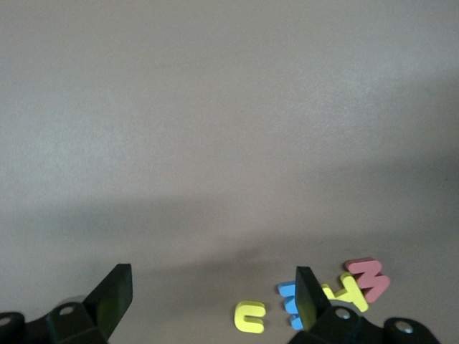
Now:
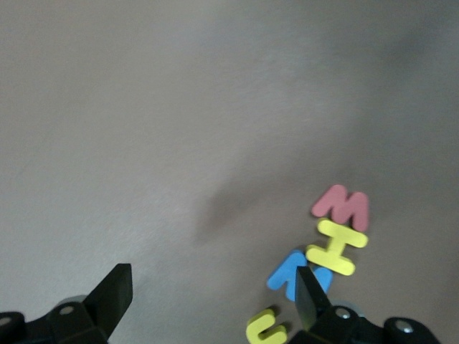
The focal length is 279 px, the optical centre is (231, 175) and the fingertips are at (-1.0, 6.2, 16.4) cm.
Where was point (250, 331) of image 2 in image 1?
[240, 310]
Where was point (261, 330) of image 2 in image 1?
[249, 314]
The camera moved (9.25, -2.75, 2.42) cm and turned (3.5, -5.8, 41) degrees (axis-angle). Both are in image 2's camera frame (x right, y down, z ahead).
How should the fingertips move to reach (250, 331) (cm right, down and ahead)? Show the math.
Same point in image 1: (240, 310)
Lens distortion: small
With the camera's turn undone = (240, 310) rotated by (-3.5, 5.8, -41) degrees = (364, 282)
Shift in x = 364 − 250 = 114 px
Pixels from centre = 364 − 231 = 133 px
Depth = (focal length × move right − pixels from centre × move ahead) ÷ shift = (279 × 9.25 − 133 × 2.42) ÷ 114 = (2580.75 − 321.86) ÷ 114 = 2258.89 ÷ 114 = 19.8 cm
Right of the camera = (x − centre x) × depth ÷ focal length = (250 − 231) × 19.8 ÷ 279 = 1.3 cm
Down from the camera = (y − centre y) × depth ÷ focal length = (331 − 175) × 19.8 ÷ 279 = 11.1 cm
Offset = (right, down, depth) − fingertips = (1.3, 11.1, 19.8) − (-1.0, 6.2, 16.4) = (2.3, 4.9, 3.4) cm
Would closing now pinch that exact spot? no
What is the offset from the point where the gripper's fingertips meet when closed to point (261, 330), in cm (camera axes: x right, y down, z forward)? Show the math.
Same point in image 1: (249, 314)
Lens distortion: small
With the camera's turn undone = (249, 314) rotated by (-3.5, 5.8, -41) degrees = (375, 280)
Shift in x = 375 − 261 = 114 px
Pixels from centre = 375 − 231 = 144 px
Depth = (focal length × move right − pixels from centre × move ahead) ÷ shift = (279 × 9.25 − 144 × 2.42) ÷ 114 = (2580.75 − 348.48) ÷ 114 = 2232.27 ÷ 114 = 19.6 cm
Right of the camera = (x − centre x) × depth ÷ focal length = (261 − 231) × 19.6 ÷ 279 = 2.1 cm
Down from the camera = (y − centre y) × depth ÷ focal length = (330 − 175) × 19.6 ÷ 279 = 10.9 cm
Offset = (right, down, depth) − fingertips = (2.1, 10.9, 19.6) − (-1.0, 6.2, 16.4) = (3.1, 4.7, 3.2) cm
Would closing now pinch that exact spot? no
